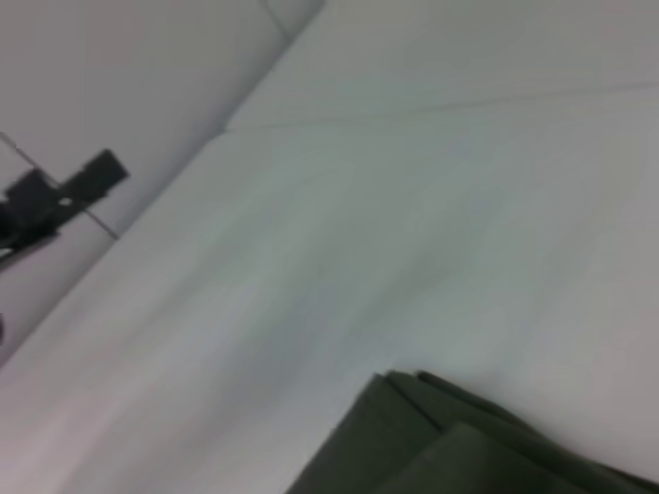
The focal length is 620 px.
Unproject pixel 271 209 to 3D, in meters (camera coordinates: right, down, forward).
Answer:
(-0.062, -0.039, 0.601)

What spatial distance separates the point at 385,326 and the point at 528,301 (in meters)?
0.092

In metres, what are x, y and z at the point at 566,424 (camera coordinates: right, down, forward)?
(0.103, 0.078, 0.280)

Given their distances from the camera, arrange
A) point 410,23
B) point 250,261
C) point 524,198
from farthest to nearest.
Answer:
point 410,23 → point 250,261 → point 524,198

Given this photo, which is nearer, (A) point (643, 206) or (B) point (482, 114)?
(A) point (643, 206)

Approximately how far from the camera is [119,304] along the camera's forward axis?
2.147ft

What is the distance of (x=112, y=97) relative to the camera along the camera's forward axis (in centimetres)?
81.0

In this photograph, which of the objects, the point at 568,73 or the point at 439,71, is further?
the point at 439,71

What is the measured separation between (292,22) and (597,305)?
0.769 m

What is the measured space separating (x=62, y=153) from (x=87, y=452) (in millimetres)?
427

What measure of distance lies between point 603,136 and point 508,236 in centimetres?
8.9

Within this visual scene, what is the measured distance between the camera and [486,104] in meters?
0.503

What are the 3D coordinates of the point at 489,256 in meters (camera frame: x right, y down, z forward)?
(0.094, 0.004, 0.380)

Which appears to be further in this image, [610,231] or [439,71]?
[439,71]

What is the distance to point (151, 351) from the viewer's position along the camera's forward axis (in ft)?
1.788

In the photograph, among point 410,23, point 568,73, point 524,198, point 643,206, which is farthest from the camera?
point 410,23

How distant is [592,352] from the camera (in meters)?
0.296

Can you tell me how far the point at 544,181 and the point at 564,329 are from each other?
120mm

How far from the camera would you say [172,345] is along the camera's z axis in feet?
1.744

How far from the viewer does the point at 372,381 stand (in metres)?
0.337

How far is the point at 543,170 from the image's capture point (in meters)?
0.406

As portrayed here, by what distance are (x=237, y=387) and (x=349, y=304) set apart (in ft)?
0.323

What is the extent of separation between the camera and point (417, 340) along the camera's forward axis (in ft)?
1.209
